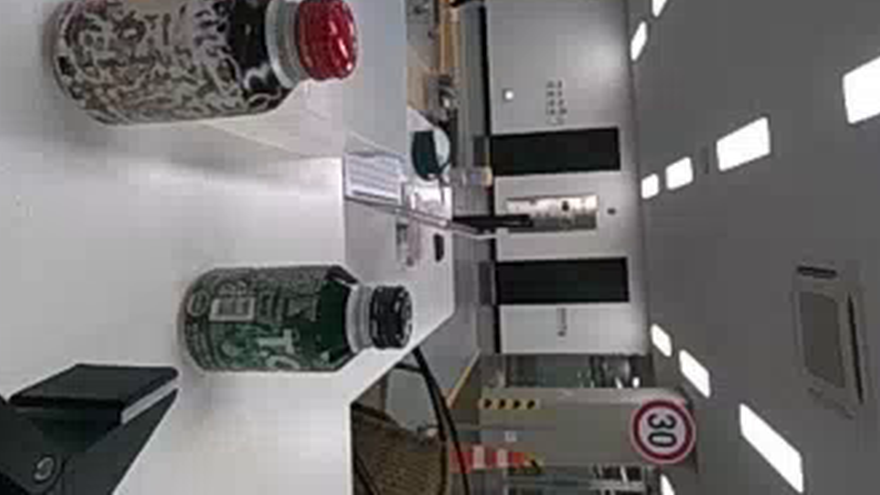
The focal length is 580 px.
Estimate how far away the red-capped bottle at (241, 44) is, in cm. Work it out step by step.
Real size ~ 12.9 cm
Endpoints: (53, 65), (353, 32)
Size in the image = sqrt((353 - 53)**2 + (65 - 32)**2) = 302 px
Distance from the camera = focal length * real size / size in the image = 580 * 12.9 / 302 = 24.8 cm
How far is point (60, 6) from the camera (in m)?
0.254
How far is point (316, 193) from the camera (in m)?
0.549
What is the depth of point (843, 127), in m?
2.944
